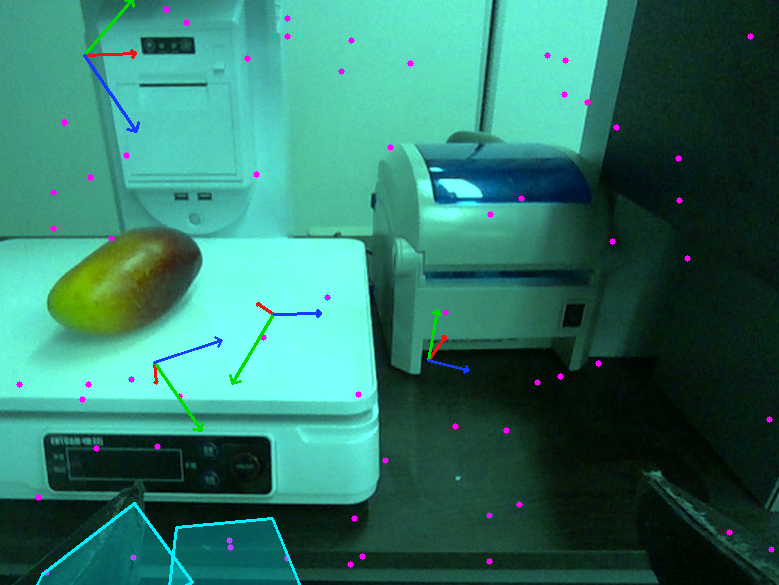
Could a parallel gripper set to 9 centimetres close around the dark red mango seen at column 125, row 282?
Yes
